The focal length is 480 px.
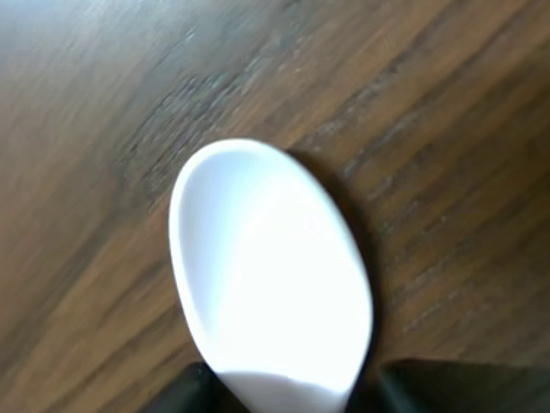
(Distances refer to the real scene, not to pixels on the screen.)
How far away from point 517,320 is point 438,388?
0.83 inches

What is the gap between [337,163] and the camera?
0.085 meters

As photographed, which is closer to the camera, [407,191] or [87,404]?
[407,191]

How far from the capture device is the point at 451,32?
7.7 cm

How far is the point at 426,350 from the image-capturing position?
0.093 m

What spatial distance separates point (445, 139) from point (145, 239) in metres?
0.058

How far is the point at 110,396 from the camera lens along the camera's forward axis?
0.104 m

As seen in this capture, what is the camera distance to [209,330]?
88 millimetres

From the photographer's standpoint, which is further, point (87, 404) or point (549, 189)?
point (87, 404)

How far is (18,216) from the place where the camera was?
94mm

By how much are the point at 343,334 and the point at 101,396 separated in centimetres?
5.7

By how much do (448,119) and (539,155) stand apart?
0.056 ft

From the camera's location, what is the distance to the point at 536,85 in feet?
0.254

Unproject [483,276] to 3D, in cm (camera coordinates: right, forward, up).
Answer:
(3.9, 8.8, -1.3)

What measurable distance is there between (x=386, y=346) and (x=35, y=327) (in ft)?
0.242

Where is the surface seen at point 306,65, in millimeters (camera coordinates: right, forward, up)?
(5, 81, 24)

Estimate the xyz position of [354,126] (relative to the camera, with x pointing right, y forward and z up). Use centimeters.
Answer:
(1.4, 8.3, 1.4)

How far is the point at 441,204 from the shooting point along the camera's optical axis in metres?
0.085

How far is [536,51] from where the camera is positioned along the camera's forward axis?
0.249ft

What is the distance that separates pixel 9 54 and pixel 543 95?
92mm
